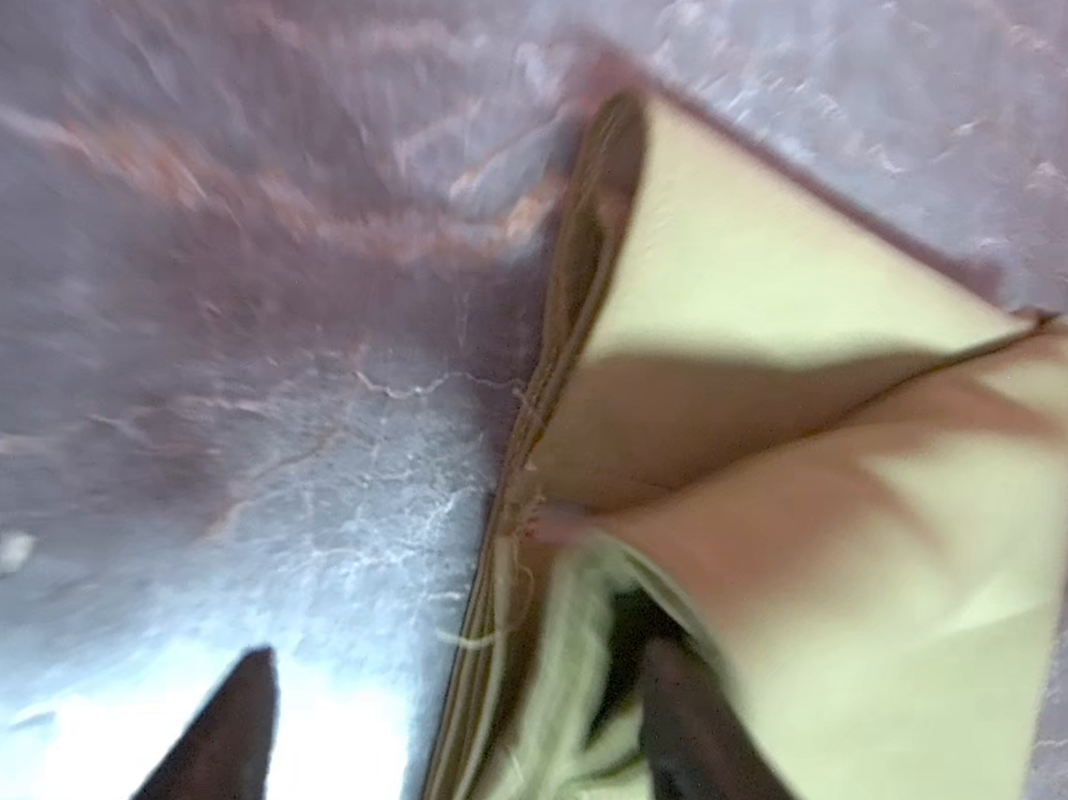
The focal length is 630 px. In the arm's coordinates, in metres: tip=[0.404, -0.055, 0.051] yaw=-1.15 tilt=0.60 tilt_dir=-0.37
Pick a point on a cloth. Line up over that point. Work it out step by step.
Cloth: pixel (793, 471)
Where the gripper would land: (376, 569)
Offset right in the picture ≈ 0.074 m
Offset up in the picture ≈ 0.021 m
Picture right, in the arm's axes = (cos(yaw), sin(yaw)) = (cos(-1.15), sin(-1.15)) = (0.408, -0.913)
Picture up, in the arm's axes = (-sin(yaw), cos(yaw)) = (0.913, 0.408)
Move = offset right · picture right + offset up · picture up = 0.074 · (0.408, -0.913) + 0.021 · (0.913, 0.408) = (0.049, -0.059) m
New position = tip + move = (0.404, -0.055) + (0.049, -0.059) = (0.453, -0.114) m
Distance to move = √(0.049² + (-0.059)²) = 0.077 m
Lined up to begin with (within 0.02 m)? 0.077 ≥ 0.02, so no
